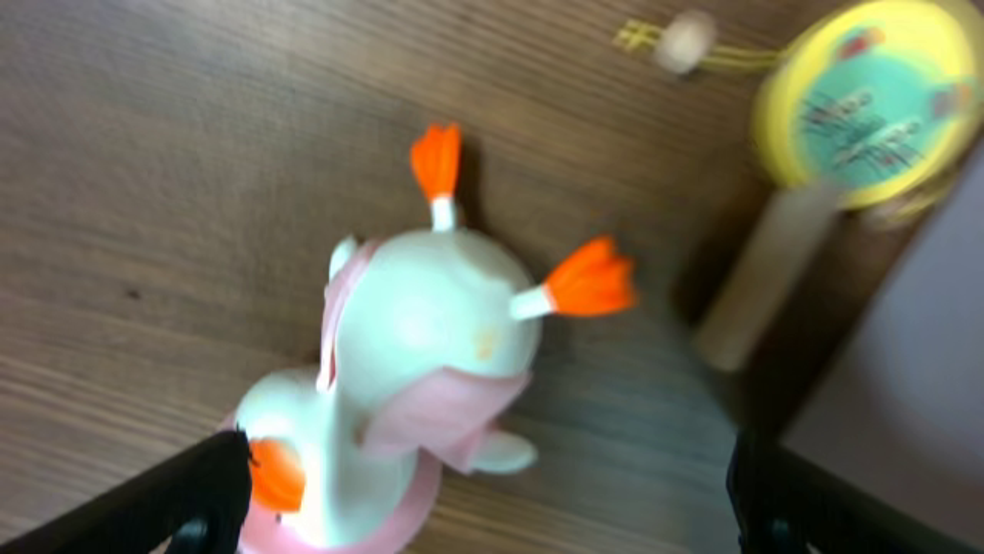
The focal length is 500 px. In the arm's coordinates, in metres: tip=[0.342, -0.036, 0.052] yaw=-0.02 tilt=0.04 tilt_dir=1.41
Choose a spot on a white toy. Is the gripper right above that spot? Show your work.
White toy: at (435, 302)
Where the gripper would land: (488, 394)
Error right in the picture: about -0.011 m
Error up in the picture: about 0.021 m
Picture right, in the arm's axes = (cos(yaw), sin(yaw)) = (cos(-0.02), sin(-0.02)) = (1.000, -0.020)
Picture up, in the arm's axes = (-sin(yaw), cos(yaw)) = (0.020, 1.000)
Move = error right * picture right + error up * picture up = -0.011 * (1.000, -0.020) + 0.021 * (0.020, 1.000) = (-0.011, 0.021) m
Target = tip + move = (0.342, -0.036) + (-0.011, 0.021) = (0.331, -0.015) m
Distance to move = sqrt((-0.011)^2 + 0.021^2) = 0.024 m
Lined up (within 0.02 m)? 0.024 >= 0.02, so no
